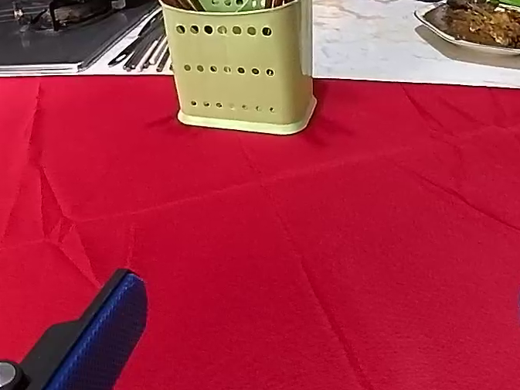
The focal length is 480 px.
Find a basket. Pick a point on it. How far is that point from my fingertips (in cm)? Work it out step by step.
Where the fingertips would meet: at (335, 272), depth ≈ 12.9 cm
Basket: at (241, 64), depth ≈ 44.0 cm
Forward = object depth - fingertip depth = 44.0 - 12.9 = 31.1 cm
Right of the fingertips ≈ -8.6 cm
Down from the fingertips ≈ -10.9 cm
Total distance = √(forward² + right² + down²) = √(31.1² + (-8.6)² + (-10.9)²) = 34.1 cm
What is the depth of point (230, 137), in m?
0.469
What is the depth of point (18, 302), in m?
0.289
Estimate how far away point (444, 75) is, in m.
0.593
